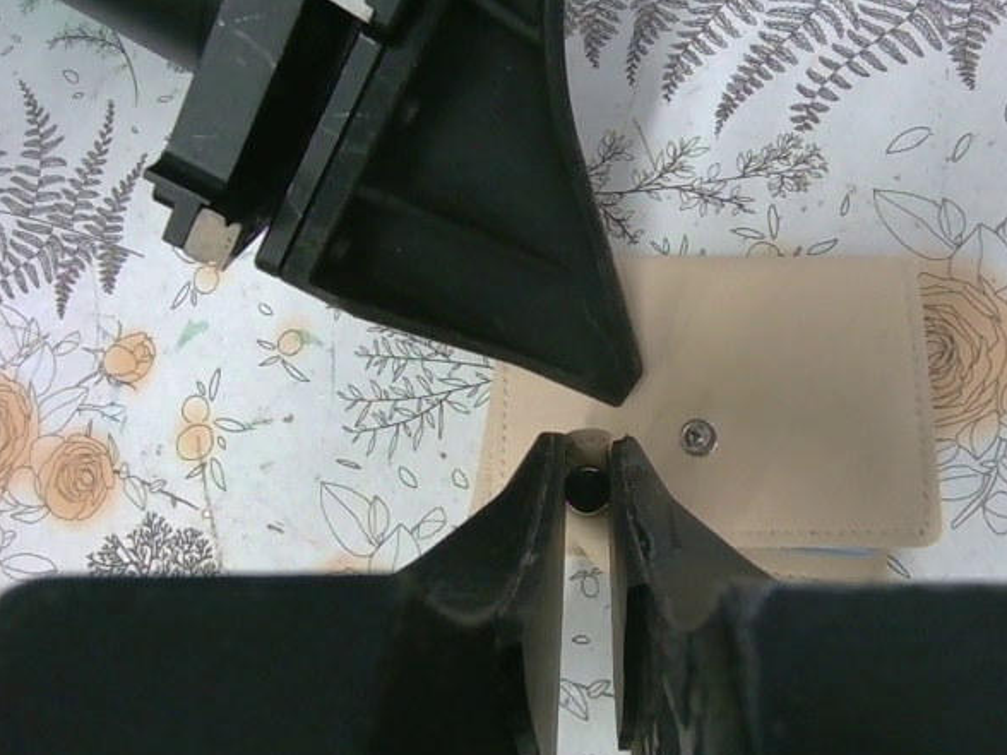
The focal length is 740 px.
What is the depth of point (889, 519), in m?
0.164
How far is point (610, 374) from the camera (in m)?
0.174
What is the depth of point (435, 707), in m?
0.049
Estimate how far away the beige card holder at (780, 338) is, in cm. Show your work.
Actual span ~ 10.5 cm
Edges: (489, 415), (931, 419)
Span in pixels = sqrt((931 - 489)**2 + (419 - 415)**2) = 442 px
Depth = focal length * actual span / span in pixels = 740 * 10.5 / 442 = 17.6 cm
